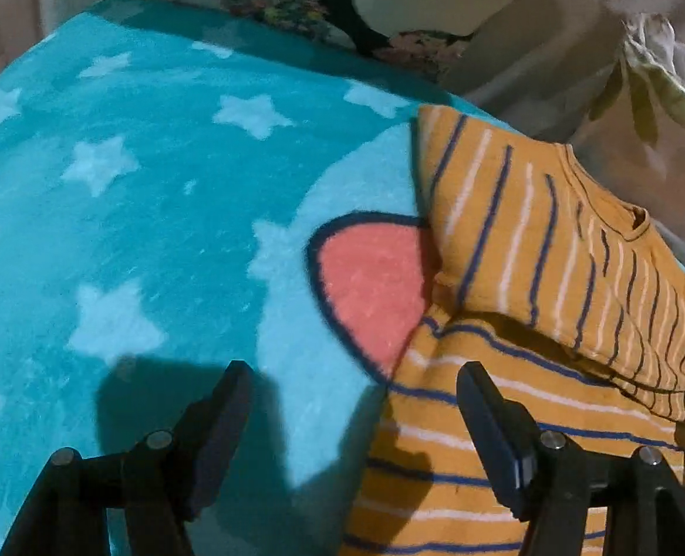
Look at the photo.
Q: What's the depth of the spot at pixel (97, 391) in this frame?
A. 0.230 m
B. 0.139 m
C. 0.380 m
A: B
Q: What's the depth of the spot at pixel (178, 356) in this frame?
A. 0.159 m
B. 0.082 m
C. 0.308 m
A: A
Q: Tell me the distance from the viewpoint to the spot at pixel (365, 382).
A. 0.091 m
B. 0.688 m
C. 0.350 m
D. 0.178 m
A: D
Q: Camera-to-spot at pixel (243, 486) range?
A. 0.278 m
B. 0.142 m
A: B
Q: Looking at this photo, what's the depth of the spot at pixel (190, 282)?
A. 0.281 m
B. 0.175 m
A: B
